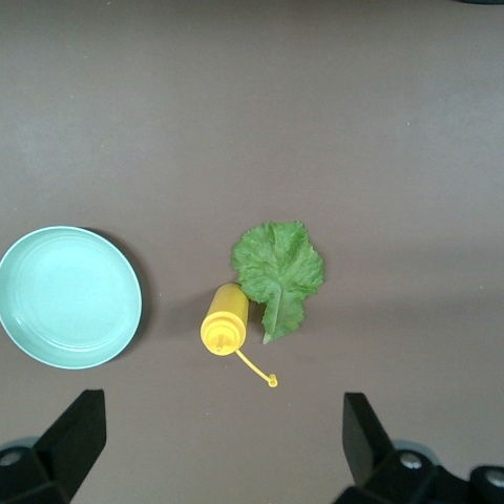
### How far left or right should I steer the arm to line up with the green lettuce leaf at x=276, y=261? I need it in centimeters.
Estimate: 4.4 cm to the right.

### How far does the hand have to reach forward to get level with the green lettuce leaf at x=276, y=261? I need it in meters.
Approx. 0.377 m.

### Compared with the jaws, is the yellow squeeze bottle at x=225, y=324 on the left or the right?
The answer is left.

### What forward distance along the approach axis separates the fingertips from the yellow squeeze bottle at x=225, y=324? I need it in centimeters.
Around 24.7 cm to go.

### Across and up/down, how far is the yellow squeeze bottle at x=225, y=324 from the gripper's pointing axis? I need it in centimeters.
It's 1.7 cm to the left and 4.2 cm down in the gripper's frame.

